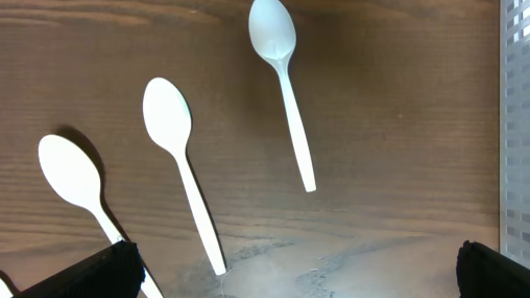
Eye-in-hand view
Would a robot that believes the white plastic utensil seen at (168, 119) is further right than the white plastic spoon seen at (68, 166) in this view be mistaken?
A. yes
B. no
B
If every pixel's x is replaced by the image width minus x, which side of the white plastic spoon seen at (68, 166) does the white plastic utensil seen at (168, 119) land on, left or right?
A. right
B. left
B
